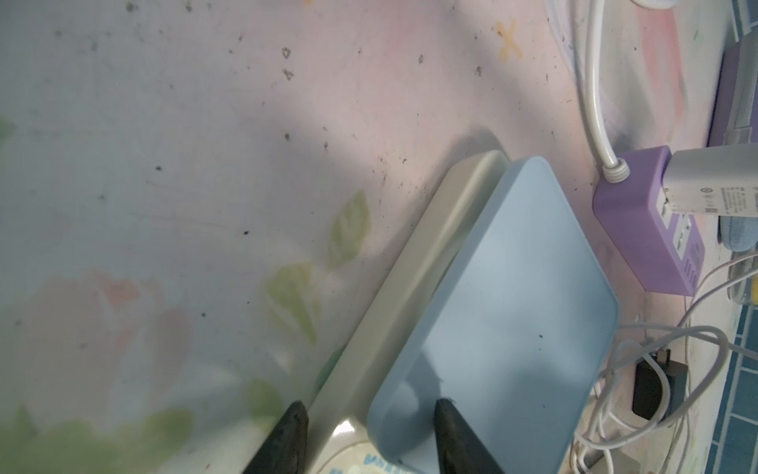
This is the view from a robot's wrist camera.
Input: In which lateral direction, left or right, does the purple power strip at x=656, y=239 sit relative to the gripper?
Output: right
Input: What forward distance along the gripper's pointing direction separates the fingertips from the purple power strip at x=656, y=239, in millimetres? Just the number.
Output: 118
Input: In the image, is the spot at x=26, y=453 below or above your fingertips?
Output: below
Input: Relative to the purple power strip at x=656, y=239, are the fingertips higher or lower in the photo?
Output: lower
